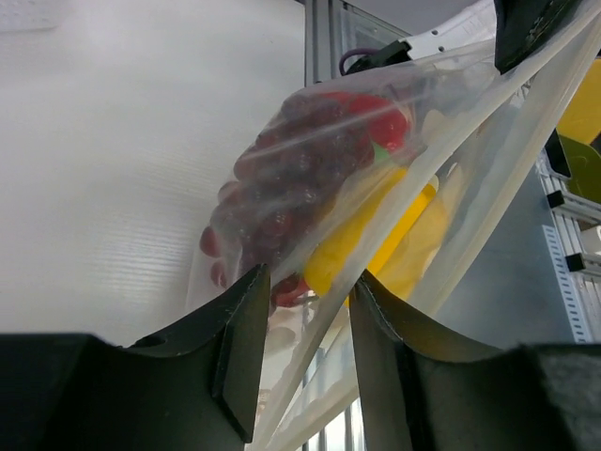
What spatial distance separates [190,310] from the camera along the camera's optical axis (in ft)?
1.065

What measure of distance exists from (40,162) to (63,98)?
0.235 ft

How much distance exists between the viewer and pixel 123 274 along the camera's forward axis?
12.28 inches

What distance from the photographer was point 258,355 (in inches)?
4.68

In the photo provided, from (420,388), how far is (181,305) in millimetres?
302

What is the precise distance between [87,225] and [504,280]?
544 millimetres

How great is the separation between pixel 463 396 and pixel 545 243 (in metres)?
0.707

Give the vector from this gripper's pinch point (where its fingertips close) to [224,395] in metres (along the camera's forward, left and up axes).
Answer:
(-0.075, 0.017, -0.015)

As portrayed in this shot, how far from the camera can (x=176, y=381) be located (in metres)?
0.051

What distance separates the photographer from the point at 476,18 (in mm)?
388

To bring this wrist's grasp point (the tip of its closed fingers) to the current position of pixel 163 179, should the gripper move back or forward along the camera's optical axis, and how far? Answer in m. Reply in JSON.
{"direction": "forward", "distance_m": 0.210}

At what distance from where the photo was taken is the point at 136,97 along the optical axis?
0.378 metres

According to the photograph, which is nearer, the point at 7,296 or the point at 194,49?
the point at 7,296

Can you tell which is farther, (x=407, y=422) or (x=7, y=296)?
(x=7, y=296)

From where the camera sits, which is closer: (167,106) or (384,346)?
(384,346)

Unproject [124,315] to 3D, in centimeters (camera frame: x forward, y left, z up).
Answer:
(30.1, 14.9, -7.4)

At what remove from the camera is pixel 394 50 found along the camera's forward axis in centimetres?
36.1

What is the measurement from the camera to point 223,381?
2.87 inches

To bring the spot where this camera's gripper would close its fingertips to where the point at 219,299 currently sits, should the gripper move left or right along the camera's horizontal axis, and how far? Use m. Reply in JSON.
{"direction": "left", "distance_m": 0.026}

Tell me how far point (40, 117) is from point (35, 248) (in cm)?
12.4

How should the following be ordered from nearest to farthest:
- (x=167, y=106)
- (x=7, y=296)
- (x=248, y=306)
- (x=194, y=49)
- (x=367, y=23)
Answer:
(x=248, y=306) → (x=7, y=296) → (x=167, y=106) → (x=194, y=49) → (x=367, y=23)

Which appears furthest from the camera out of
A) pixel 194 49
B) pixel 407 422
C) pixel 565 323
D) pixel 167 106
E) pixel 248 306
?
pixel 565 323

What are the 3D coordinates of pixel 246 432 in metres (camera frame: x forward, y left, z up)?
(0.101, 0.016, -0.057)

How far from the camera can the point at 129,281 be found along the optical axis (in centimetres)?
31.2

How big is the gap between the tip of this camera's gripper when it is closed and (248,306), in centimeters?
5.0

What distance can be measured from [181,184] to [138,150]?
2.06 inches

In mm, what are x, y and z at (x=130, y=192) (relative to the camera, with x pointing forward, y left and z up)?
(340, 162, 32)
